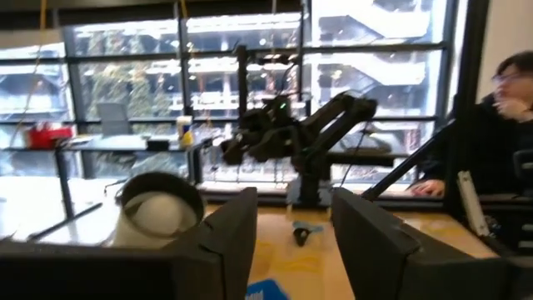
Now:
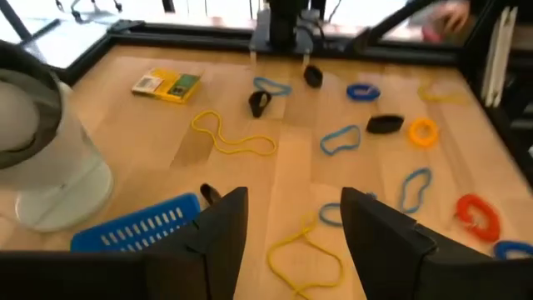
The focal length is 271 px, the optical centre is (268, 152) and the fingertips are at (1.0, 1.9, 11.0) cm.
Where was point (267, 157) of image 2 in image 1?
[315, 271]
